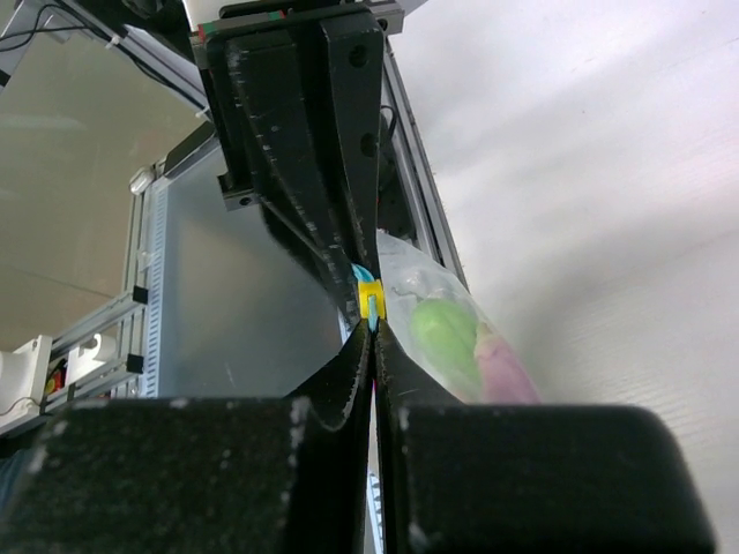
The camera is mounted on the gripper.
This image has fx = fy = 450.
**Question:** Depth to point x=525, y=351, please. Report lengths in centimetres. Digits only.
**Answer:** 40.8

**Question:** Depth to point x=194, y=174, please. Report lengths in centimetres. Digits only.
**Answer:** 82.8

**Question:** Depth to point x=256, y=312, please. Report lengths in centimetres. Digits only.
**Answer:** 61.4

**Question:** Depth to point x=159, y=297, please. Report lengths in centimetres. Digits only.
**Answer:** 73.8

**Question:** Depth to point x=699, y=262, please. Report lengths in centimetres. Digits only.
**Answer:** 35.7

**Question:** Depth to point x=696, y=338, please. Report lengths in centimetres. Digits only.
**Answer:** 34.1

